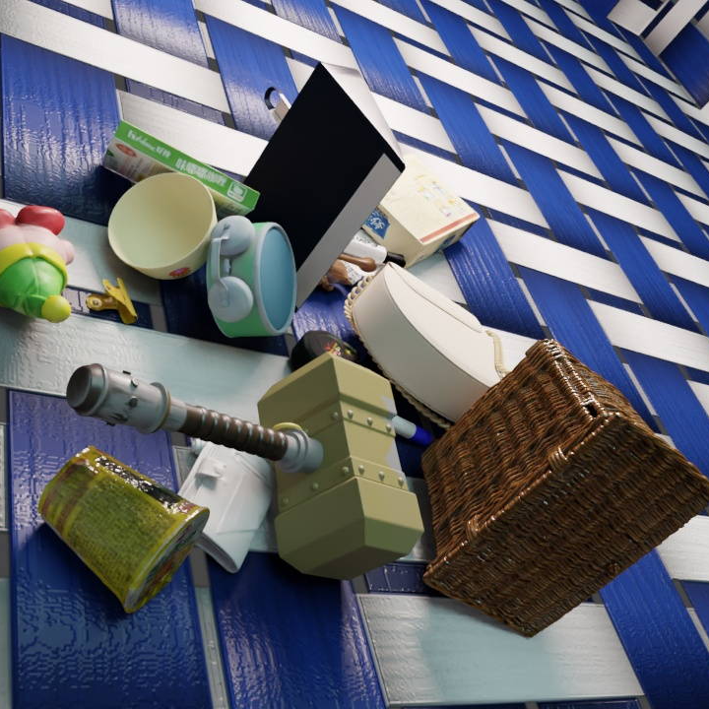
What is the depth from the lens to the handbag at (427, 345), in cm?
107.3
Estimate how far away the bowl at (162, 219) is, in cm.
98.1
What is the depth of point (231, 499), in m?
0.79
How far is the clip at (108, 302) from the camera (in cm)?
91.4
